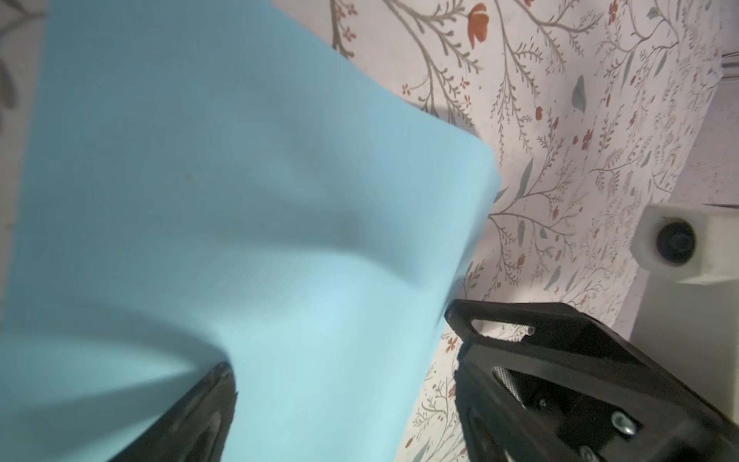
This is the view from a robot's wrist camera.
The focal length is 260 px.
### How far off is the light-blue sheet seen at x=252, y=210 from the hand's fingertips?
65 mm.

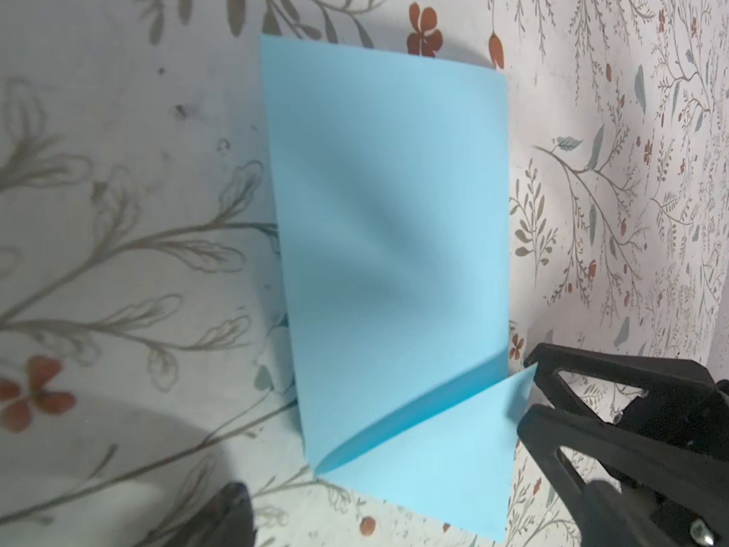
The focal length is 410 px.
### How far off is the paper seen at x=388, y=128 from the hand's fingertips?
92 mm.

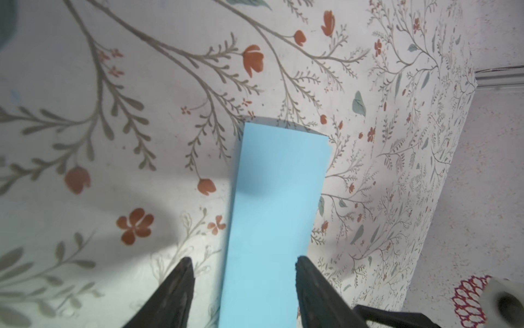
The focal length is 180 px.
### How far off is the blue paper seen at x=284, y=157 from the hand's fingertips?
72 mm.

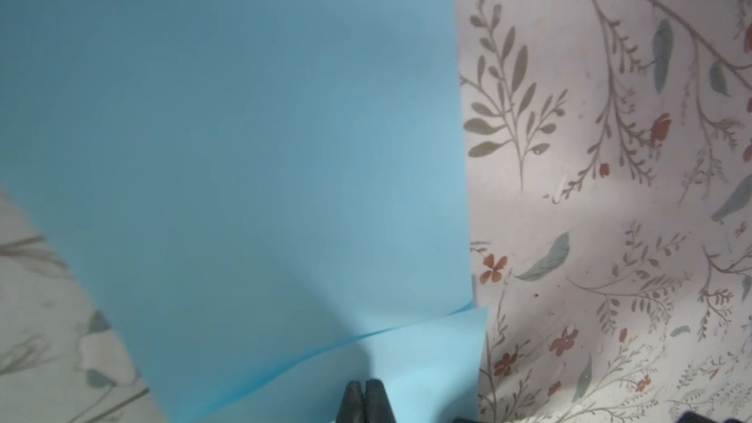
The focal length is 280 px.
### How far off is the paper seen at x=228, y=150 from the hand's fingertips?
82 mm.

